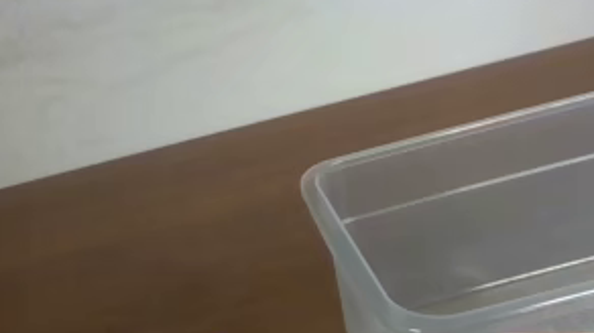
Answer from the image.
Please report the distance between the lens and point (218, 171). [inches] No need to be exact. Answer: Point (218, 171) sits about 22 inches away.
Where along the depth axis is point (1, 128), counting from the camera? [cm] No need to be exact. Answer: It's 58 centimetres away.
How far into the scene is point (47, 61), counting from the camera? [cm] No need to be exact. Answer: The depth is 57 centimetres.
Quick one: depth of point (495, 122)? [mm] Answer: 332 millimetres or so.
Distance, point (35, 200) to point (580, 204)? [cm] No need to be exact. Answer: About 43 centimetres apart.
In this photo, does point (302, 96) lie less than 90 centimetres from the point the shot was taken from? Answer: Yes.
